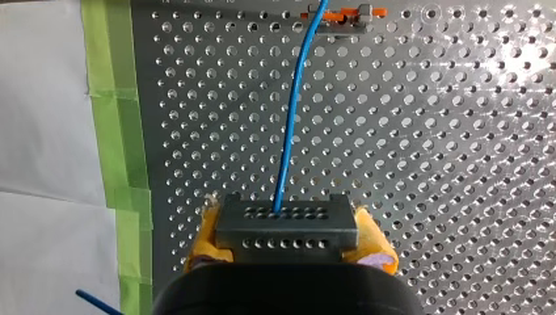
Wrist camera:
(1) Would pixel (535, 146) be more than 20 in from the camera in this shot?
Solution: Nope.
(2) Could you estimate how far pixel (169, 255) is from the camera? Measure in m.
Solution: Approximately 0.433 m.
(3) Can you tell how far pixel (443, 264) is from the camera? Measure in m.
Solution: 0.388 m or so.
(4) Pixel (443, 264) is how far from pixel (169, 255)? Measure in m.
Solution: Estimated: 0.285 m.
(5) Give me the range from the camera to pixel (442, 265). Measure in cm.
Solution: Around 38.9 cm.
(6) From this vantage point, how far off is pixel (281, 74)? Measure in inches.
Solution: 14.1 in from the camera.
